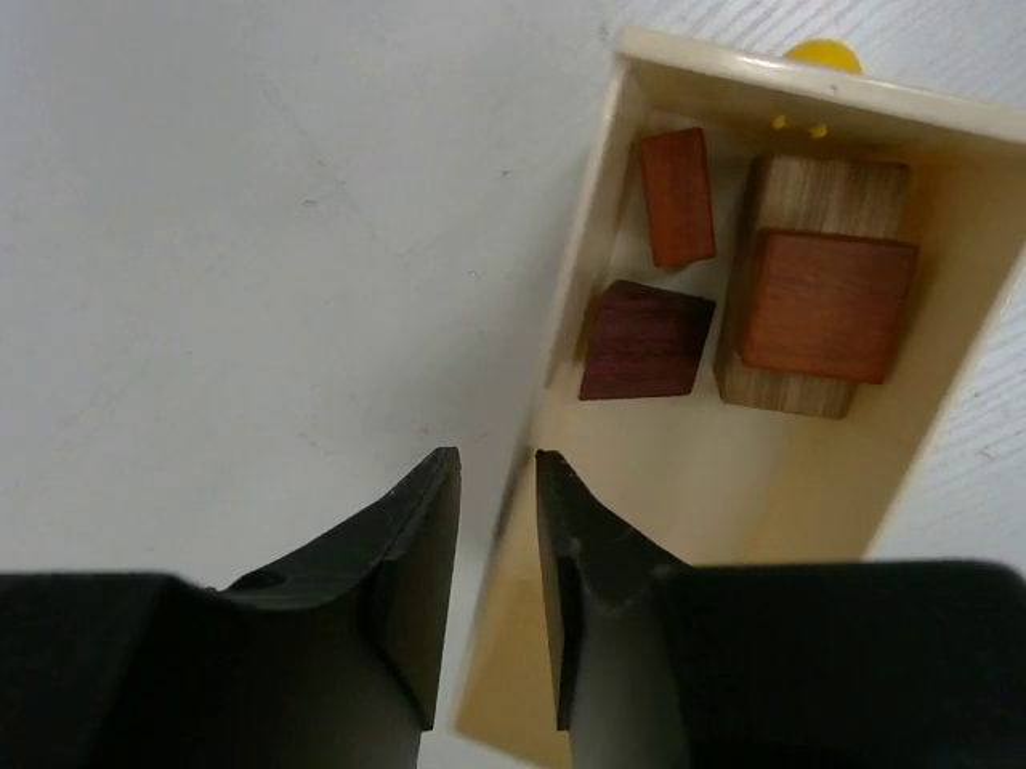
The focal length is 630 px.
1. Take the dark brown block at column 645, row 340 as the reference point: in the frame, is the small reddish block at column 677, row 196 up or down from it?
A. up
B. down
A
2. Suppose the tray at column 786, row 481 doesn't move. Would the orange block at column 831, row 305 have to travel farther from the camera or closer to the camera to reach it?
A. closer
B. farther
B
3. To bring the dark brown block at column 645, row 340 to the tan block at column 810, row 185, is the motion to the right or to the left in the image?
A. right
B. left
A
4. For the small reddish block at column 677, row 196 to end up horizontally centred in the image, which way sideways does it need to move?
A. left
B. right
A
